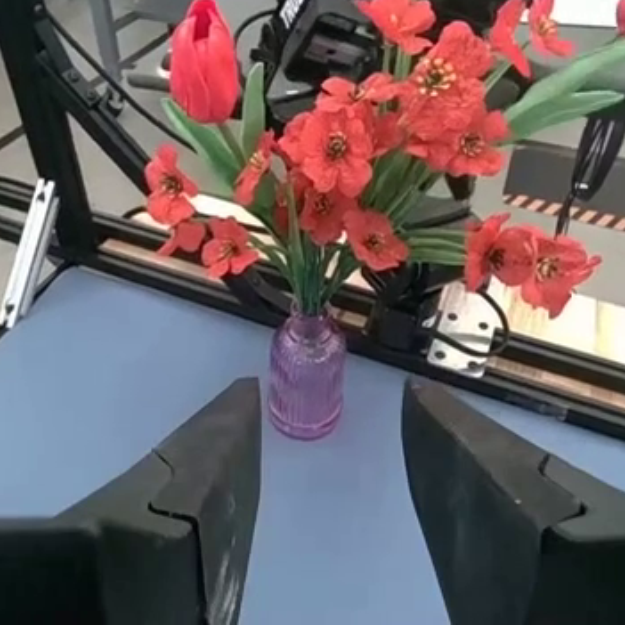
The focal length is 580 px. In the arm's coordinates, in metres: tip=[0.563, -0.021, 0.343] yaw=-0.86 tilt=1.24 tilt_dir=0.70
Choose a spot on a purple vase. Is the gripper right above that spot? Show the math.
Purple vase: at (308, 374)
Spot straight below the gripper: below the picture
Gap right in the picture: about 0.020 m
Gap up in the picture: about 0.231 m
Picture right, in the arm's axes = (cos(yaw), sin(yaw)) = (cos(-0.86), sin(-0.86)) = (0.652, -0.758)
Picture up, in the arm's axes = (-sin(yaw), cos(yaw)) = (0.758, 0.652)
Move = gap right * picture right + gap up * picture up = 0.020 * (0.652, -0.758) + 0.231 * (0.758, 0.652) = (0.188, 0.135) m
Target = tip + move = (0.563, -0.021) + (0.188, 0.135) = (0.751, 0.114) m
Length of the move = sqrt(0.188^2 + 0.135^2) = 0.231 m
Lined up (within 0.02 m)? 0.231 >= 0.02, so no
